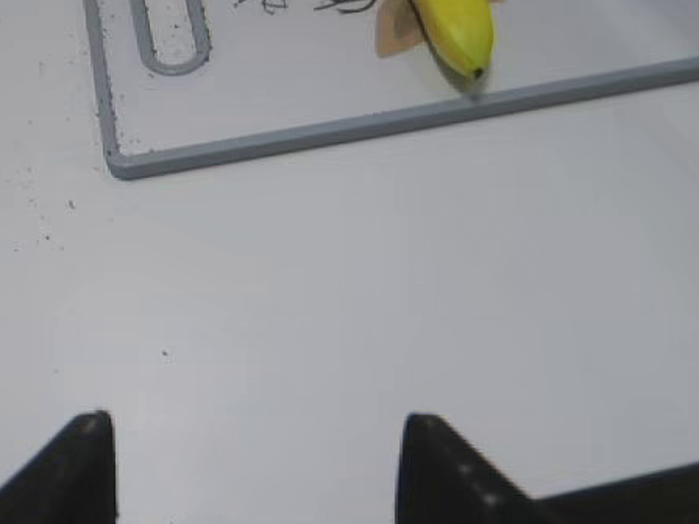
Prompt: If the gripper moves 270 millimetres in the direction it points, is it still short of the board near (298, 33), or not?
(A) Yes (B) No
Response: A

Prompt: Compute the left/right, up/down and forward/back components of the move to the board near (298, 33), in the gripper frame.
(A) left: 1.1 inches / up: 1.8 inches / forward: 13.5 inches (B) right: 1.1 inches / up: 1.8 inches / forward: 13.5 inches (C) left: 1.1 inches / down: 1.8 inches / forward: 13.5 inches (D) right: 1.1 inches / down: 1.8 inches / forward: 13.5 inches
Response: B

